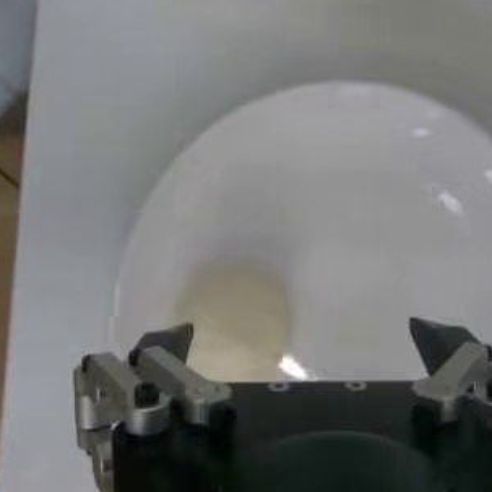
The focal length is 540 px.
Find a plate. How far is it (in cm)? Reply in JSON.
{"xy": [406, 194], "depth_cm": 38.6}
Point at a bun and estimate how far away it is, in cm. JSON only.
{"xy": [237, 320], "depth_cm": 37.5}
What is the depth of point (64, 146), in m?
0.359
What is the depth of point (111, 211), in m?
0.365
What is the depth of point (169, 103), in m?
0.367
